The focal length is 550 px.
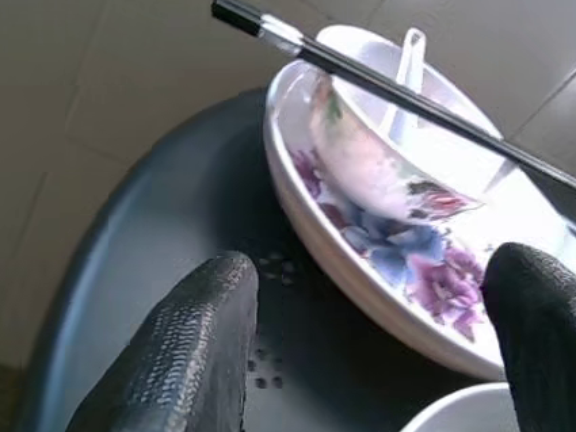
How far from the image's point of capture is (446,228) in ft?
1.017

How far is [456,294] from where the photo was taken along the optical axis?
27.3cm

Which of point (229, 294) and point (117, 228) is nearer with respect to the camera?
point (229, 294)

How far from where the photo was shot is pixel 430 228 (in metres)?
0.302

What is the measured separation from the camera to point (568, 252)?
0.316 m

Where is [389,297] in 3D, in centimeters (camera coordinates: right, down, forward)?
(3.7, 3.0, 19.9)

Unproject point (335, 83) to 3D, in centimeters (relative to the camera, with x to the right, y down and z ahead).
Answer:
(2.2, -6.1, 25.0)

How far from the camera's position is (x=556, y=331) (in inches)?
2.82

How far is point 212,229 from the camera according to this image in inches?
8.89

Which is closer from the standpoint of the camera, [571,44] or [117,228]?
[117,228]

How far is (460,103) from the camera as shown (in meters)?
0.332

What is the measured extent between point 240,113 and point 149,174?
0.270ft

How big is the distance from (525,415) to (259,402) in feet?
0.363

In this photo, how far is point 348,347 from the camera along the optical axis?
21.5 cm

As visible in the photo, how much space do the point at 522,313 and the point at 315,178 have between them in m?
0.198

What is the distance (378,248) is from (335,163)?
1.85 inches

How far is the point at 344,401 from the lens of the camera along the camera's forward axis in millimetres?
194

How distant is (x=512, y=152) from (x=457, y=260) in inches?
2.65

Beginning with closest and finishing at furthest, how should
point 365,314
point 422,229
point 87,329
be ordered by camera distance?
point 87,329 → point 365,314 → point 422,229

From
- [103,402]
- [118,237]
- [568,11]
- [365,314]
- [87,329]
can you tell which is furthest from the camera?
[568,11]

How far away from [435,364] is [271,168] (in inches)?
4.42

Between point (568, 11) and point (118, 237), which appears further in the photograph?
point (568, 11)

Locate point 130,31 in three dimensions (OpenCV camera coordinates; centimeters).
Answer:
(-13.1, -15.5, 47.1)
